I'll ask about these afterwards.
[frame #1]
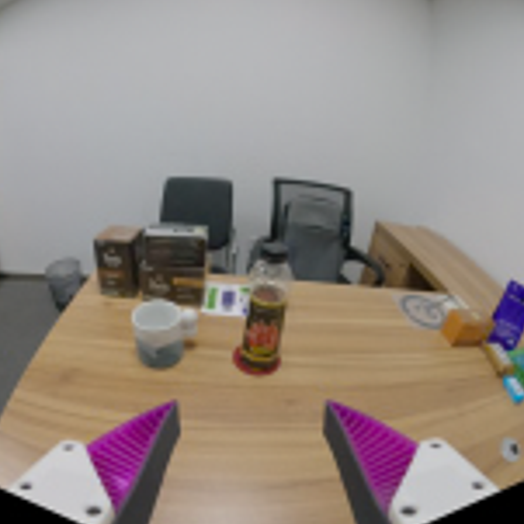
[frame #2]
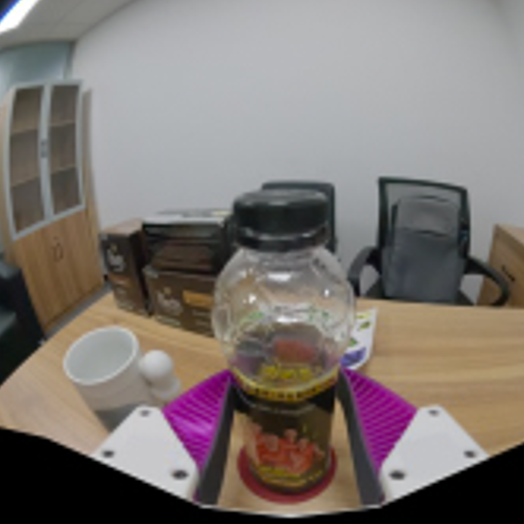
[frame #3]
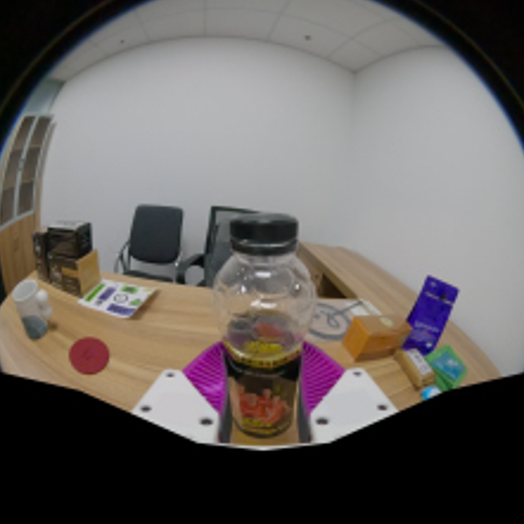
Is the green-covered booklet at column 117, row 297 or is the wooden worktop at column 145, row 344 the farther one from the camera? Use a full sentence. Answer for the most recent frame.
As for the green-covered booklet at column 117, row 297 and the wooden worktop at column 145, row 344, the farther away is the green-covered booklet.

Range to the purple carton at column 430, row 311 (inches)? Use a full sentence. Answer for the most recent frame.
The distance between the lens and the purple carton at column 430, row 311 is 14.8 in.

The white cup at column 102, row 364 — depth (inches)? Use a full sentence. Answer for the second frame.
Seen from the camera, the white cup at column 102, row 364 lies at a depth of 10.2 in.

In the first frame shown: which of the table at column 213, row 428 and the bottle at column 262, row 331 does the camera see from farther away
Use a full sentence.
Of the table at column 213, row 428 and the bottle at column 262, row 331, the more remote from the camera is the bottle.

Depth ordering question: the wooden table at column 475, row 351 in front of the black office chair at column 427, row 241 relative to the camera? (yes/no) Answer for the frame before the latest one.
Yes.

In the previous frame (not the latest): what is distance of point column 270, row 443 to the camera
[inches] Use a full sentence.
Point column 270, row 443 is at a depth of 5.4 in.

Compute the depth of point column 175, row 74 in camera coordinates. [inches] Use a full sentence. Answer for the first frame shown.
The z-distance from the camera to point column 175, row 74 is 57.9 in.

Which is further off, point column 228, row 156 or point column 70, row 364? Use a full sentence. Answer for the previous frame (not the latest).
Comparing point column 228, row 156 with point column 70, row 364, the object at greater depth is point column 228, row 156.

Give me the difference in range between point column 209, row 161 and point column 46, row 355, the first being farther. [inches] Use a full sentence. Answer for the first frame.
Point column 209, row 161 is more remote from the camera than point column 46, row 355 by 50.1 in.

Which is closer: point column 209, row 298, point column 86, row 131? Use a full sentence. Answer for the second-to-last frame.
Comparing point column 209, row 298 and point column 86, row 131, the smaller distance from the camera belongs to point column 209, row 298.

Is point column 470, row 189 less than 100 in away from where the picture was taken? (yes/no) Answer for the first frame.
Yes.

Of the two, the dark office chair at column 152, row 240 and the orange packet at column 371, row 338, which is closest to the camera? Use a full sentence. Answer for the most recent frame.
Between the dark office chair at column 152, row 240 and the orange packet at column 371, row 338, the one that comes first in depth is the orange packet.

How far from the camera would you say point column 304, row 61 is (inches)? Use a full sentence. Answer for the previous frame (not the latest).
The camera depth at point column 304, row 61 is 47.7 in.

